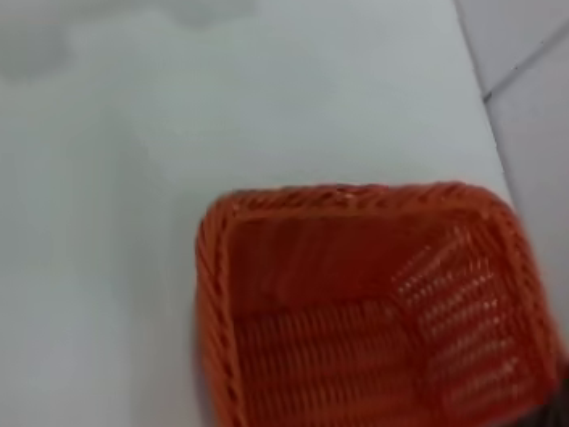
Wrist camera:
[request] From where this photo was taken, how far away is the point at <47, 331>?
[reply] Looks like 47.2 centimetres.
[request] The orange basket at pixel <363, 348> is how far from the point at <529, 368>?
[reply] They're about 9.2 centimetres apart.
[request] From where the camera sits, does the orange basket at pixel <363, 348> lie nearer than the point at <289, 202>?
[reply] No.
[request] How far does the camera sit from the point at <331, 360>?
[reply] I'd estimate 54.5 centimetres.
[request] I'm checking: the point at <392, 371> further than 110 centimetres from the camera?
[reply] No.
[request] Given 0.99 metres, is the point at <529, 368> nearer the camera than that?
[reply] Yes.
